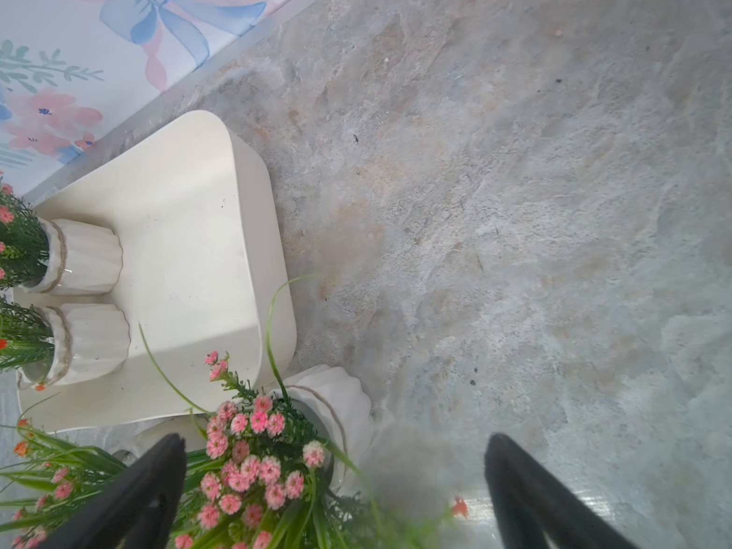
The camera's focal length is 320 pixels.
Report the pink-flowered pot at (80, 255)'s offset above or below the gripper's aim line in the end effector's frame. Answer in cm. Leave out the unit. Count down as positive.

6.7

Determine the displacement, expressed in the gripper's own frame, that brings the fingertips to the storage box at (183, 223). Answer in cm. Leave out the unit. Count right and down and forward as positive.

[-20.2, 4.0, 31.8]

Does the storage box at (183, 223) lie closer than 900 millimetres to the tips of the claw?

Yes

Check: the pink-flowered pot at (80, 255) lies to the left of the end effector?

Yes

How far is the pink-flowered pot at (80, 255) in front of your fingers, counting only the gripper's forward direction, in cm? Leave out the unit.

28.6

